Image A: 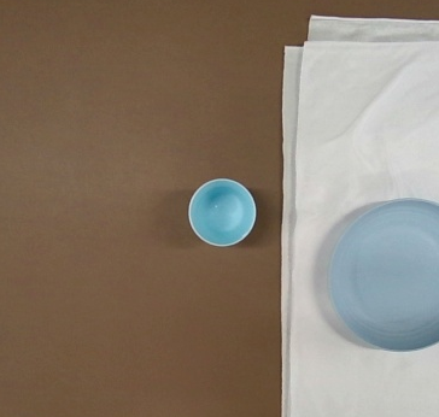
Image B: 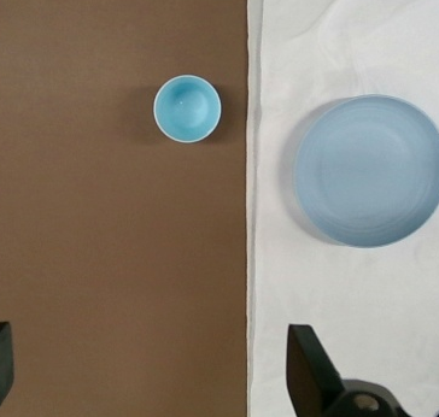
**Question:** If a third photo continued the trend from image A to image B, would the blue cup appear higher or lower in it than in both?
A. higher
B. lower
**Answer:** A

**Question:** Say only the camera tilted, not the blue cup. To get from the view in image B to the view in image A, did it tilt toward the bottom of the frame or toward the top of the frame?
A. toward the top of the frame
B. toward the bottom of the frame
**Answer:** A

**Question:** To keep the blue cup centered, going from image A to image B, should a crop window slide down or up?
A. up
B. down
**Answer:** A

